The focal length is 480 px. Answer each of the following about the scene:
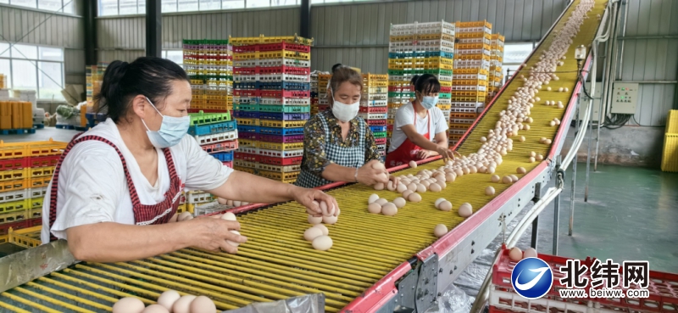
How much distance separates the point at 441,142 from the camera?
507cm

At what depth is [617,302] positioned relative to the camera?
1380 mm

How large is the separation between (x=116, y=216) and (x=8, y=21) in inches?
852

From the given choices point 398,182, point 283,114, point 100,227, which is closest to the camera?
point 100,227

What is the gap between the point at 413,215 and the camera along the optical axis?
226 centimetres

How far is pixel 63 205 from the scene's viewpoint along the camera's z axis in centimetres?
154

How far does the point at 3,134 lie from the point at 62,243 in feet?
50.7

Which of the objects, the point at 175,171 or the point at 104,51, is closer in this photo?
the point at 175,171

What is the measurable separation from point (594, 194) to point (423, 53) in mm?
3905

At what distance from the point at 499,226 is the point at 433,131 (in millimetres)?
2496

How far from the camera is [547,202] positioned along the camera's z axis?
294 centimetres

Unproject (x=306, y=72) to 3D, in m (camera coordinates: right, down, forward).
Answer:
(-0.51, -1.31, 7.42)

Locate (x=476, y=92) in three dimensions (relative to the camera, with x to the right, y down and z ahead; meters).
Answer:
(2.63, -1.23, 9.09)

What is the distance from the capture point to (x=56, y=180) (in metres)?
1.59

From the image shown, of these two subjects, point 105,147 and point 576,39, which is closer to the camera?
point 105,147

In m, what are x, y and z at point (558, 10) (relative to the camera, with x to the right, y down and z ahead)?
(6.22, -4.12, 13.46)

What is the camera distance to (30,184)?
3.96 metres

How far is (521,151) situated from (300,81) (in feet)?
12.2

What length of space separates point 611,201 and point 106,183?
823 centimetres

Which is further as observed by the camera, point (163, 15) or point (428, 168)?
point (163, 15)

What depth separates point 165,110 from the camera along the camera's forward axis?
5.59ft

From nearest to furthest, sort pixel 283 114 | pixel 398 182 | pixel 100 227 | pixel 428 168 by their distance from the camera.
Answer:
pixel 100 227
pixel 398 182
pixel 428 168
pixel 283 114

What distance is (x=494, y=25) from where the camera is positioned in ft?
47.3
